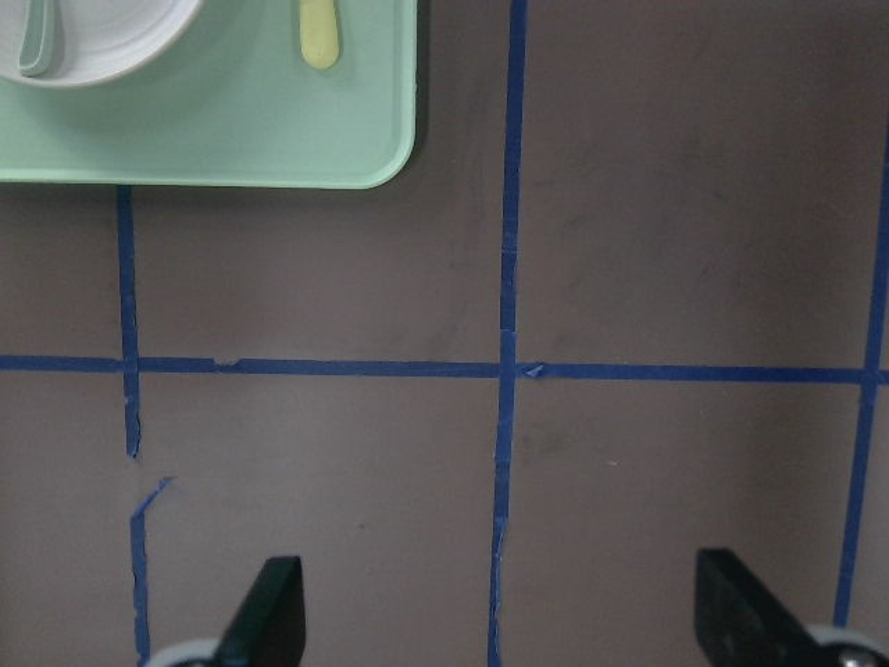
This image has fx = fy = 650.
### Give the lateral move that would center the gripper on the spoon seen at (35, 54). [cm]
26 centimeters left to line up with the spoon seen at (35, 54).

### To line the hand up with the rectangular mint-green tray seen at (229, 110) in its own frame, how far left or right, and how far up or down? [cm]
To line the gripper up with the rectangular mint-green tray seen at (229, 110) in its own frame, it should move 15 centimeters left and 17 centimeters up.

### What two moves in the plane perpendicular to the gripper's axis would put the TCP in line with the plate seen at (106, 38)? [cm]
To center the plate seen at (106, 38) on the tool axis, the gripper moves 22 centimeters left and 21 centimeters up.

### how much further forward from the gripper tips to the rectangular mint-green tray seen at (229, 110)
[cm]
25 centimeters forward.

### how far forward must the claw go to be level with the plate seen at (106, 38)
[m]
0.24 meters or so.

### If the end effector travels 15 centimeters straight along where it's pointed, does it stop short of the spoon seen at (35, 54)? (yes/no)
Yes

